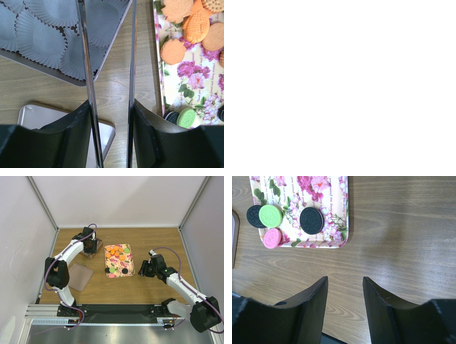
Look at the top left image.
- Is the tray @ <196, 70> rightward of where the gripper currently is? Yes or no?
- yes
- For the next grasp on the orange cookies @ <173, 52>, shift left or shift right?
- right
